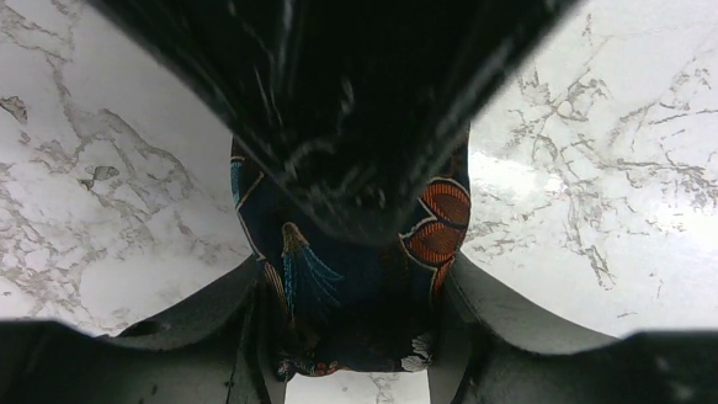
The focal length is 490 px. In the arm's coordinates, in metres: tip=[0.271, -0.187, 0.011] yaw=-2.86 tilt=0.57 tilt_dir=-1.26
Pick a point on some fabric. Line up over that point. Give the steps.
Fabric: at (355, 308)
Spot straight below the gripper: (358, 235)
Error right in the image: about 0.000 m
Error up in the image: about 0.005 m (measured parallel to the ground, though from here the point appears below the landing spot)
Image right, in the arm's axes = (cos(yaw), sin(yaw)) = (cos(-2.86), sin(-2.86)) = (-0.961, -0.278)
Image up, in the arm's axes = (-sin(yaw), cos(yaw)) = (0.278, -0.961)
Move = error right * image right + error up * image up = 0.000 * (-0.961, -0.278) + 0.005 * (0.278, -0.961) = (0.001, -0.005) m
New position = tip + move = (0.271, -0.187) + (0.001, -0.005) = (0.272, -0.192) m
Length of the move = sqrt(0.001^2 + (-0.005)^2) = 0.005 m
Lined up before the move (within 0.02 m)? 0.005 < 0.02, so yes
